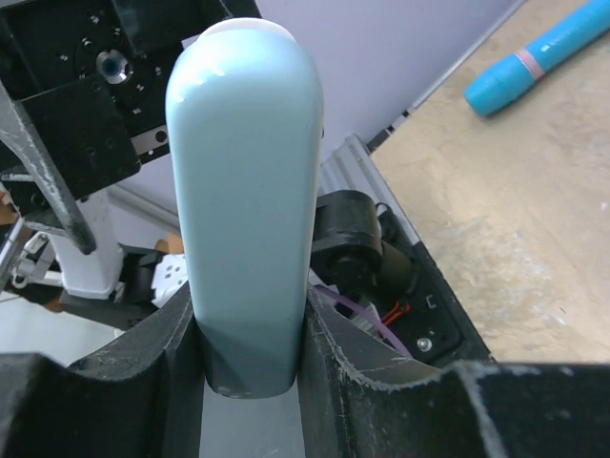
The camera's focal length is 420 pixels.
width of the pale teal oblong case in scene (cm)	2.7
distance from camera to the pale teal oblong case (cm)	6.7
